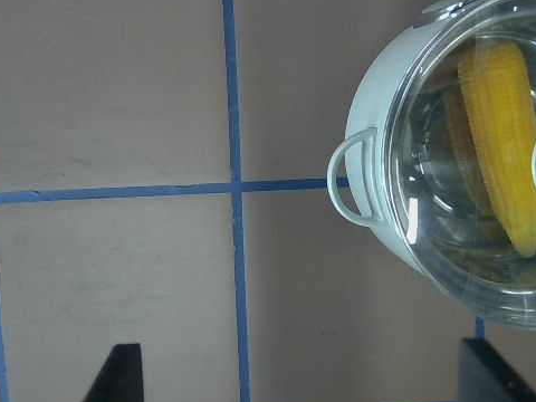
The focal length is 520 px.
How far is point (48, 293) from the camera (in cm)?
50.2
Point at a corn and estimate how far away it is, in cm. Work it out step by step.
Position in the image: (491, 69)
Edges: (486, 42), (531, 255)
Apparent span = √((531 − 486)² + (255 − 42)²) = 218 px
Actual span ≈ 18.3 cm
Distance = focal length × actual span ÷ apparent span = 520 × 18.3 ÷ 218 = 43.7 cm
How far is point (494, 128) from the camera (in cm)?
40.7
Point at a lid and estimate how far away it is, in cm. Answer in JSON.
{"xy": [518, 58], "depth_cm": 40.0}
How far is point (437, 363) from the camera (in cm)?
52.3
